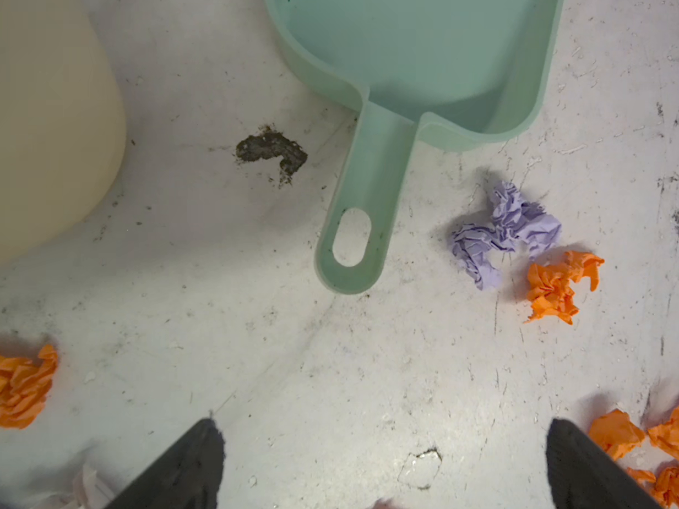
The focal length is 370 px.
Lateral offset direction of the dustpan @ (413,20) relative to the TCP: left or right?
right
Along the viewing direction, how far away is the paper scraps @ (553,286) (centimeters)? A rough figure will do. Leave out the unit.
20
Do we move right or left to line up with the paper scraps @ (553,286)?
right
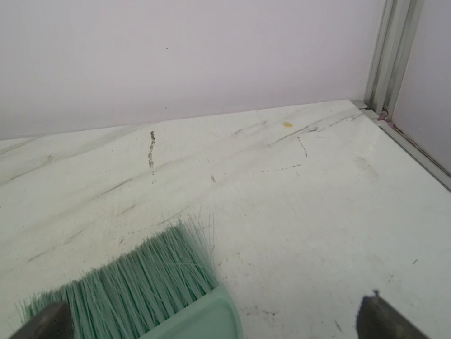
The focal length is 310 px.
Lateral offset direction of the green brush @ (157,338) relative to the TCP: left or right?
left
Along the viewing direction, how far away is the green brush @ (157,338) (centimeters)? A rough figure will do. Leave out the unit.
19
